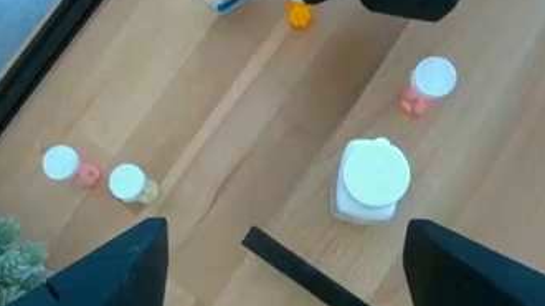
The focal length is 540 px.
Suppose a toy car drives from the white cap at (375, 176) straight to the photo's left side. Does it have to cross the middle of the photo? Yes
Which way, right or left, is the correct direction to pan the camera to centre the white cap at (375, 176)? Right
